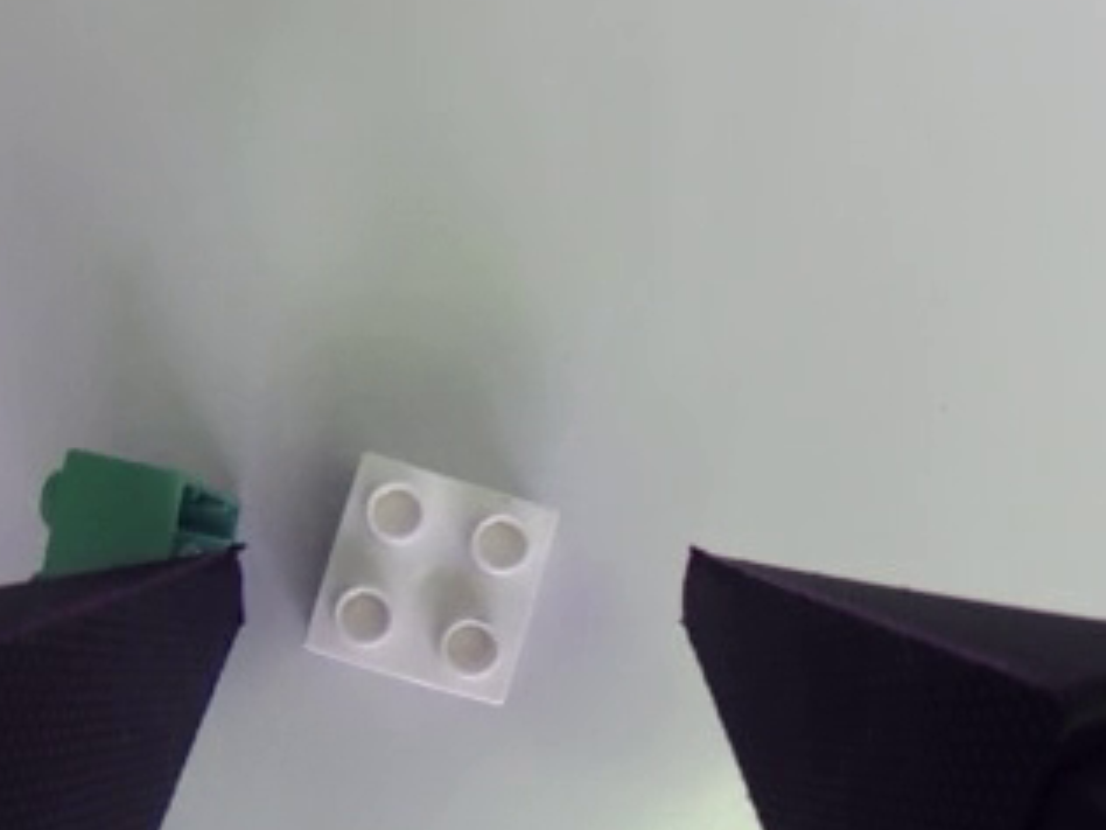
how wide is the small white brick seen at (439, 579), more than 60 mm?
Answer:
No.
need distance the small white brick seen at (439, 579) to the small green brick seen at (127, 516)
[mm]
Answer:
46 mm.
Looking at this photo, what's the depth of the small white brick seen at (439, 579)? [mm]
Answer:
115 mm.
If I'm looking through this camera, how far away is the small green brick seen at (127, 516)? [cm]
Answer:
10.1 cm.
